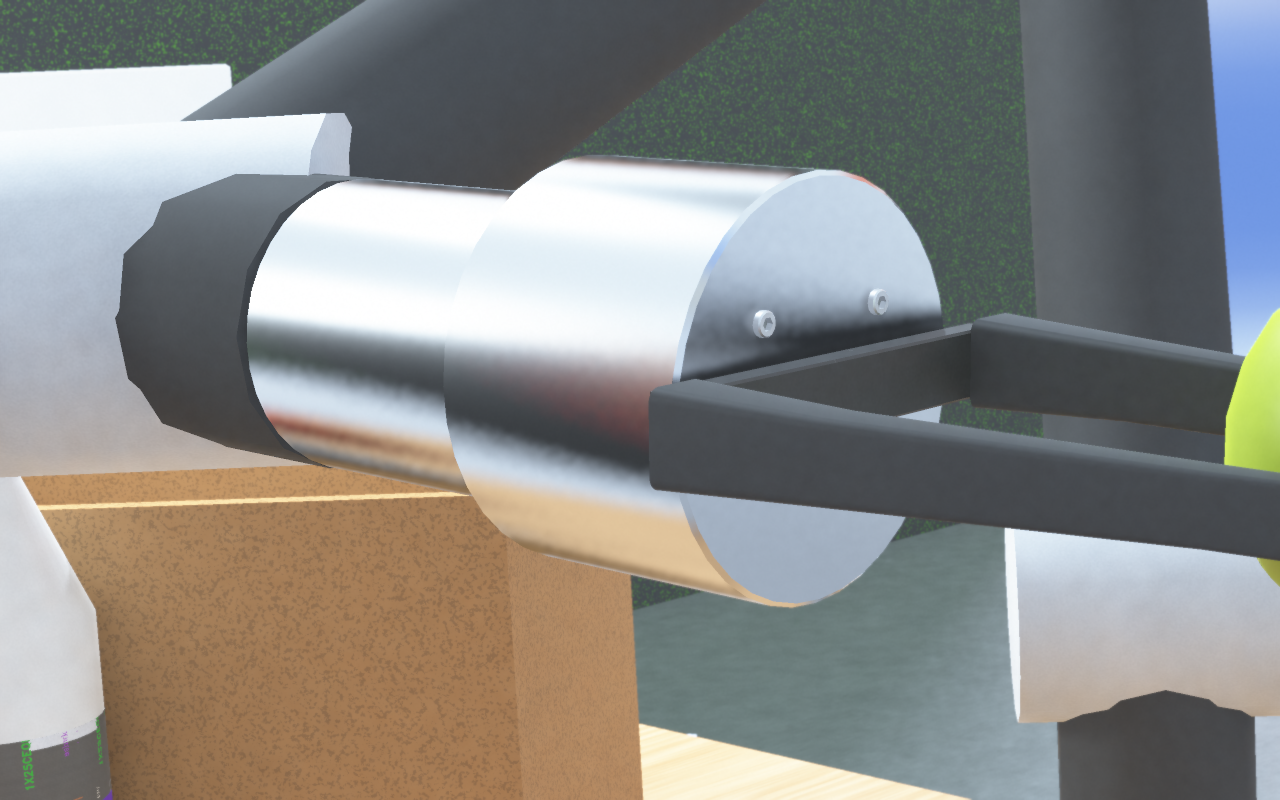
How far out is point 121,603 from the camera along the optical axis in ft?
2.953

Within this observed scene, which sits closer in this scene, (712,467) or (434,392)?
(712,467)

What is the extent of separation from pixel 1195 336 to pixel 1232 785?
14.7 cm

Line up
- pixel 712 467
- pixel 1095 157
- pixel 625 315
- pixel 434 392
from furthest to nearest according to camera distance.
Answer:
pixel 1095 157
pixel 434 392
pixel 625 315
pixel 712 467

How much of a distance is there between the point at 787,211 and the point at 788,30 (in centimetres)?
492.2

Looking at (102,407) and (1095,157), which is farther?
(1095,157)

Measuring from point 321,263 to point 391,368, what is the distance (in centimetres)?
3.3

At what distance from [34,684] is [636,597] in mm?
4229

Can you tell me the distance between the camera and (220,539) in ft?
2.925

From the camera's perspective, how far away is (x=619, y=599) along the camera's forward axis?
1.143 m

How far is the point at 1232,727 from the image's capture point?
0.778m

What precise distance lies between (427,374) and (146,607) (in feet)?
1.509

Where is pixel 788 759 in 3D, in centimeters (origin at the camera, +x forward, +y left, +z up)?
(129.5, -8.0, -19.4)

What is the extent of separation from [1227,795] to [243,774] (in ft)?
1.189

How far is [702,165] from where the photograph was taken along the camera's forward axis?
45.3 centimetres

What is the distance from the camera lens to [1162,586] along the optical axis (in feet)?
2.482

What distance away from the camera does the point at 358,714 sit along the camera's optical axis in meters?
0.894

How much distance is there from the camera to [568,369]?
43.2 centimetres

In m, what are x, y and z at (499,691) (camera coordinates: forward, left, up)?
(0.885, 0.052, -0.108)

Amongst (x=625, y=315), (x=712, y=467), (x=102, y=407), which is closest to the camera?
(x=712, y=467)

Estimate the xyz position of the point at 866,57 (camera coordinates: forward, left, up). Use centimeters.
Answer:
(546.9, -51.7, 78.1)

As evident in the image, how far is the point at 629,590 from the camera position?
1176mm
